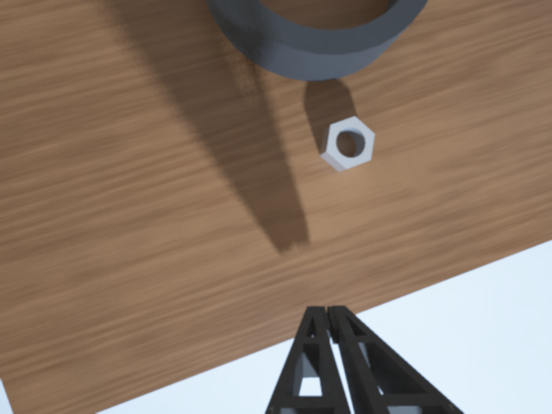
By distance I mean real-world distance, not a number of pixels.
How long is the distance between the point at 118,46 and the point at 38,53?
0.030 meters

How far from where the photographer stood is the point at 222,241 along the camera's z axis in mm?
132

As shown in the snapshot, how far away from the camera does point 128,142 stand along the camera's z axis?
127 millimetres

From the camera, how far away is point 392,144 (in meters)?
0.142

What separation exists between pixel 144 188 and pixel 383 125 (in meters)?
0.107

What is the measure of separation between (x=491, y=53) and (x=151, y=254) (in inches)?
7.10

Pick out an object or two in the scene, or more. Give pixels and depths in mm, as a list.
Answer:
- nut [359,138]: 134 mm

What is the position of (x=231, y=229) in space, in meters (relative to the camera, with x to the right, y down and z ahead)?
(-0.019, 0.010, 0.132)

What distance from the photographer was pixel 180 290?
0.130 metres

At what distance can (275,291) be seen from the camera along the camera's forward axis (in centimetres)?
13.5

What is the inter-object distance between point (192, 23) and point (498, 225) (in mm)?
165

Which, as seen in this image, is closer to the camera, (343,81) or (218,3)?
(218,3)

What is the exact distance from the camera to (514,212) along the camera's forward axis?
150mm

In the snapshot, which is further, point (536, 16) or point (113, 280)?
point (536, 16)

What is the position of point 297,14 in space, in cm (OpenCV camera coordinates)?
(1.0, -8.4, 13.7)

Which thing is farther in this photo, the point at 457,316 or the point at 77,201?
the point at 457,316

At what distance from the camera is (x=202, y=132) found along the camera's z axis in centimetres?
13.1

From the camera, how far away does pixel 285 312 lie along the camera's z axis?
135 millimetres
